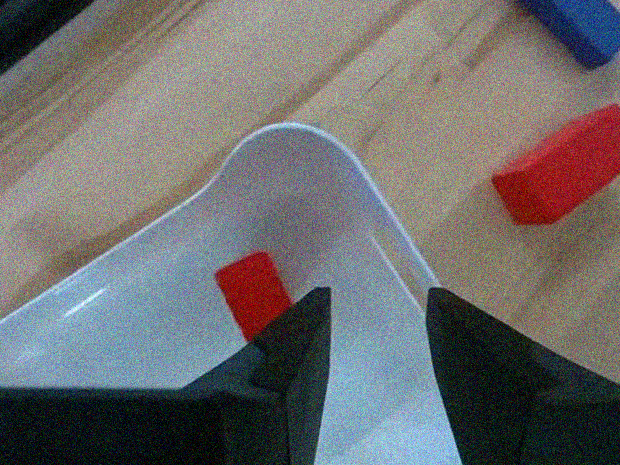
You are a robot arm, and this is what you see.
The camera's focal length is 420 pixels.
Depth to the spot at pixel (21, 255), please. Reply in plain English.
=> 0.195 m, roughly.
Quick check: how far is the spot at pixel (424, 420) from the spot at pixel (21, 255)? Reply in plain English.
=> Best guess: 0.203 m.
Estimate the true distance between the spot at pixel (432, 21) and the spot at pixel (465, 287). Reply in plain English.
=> Close to 0.137 m.
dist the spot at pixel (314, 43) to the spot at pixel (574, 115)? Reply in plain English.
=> Close to 0.143 m.
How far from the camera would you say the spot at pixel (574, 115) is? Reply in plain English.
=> The camera is 0.213 m from the spot at pixel (574, 115).
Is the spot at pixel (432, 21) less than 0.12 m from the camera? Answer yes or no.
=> no
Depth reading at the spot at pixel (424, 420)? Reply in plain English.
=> About 0.205 m from the camera.
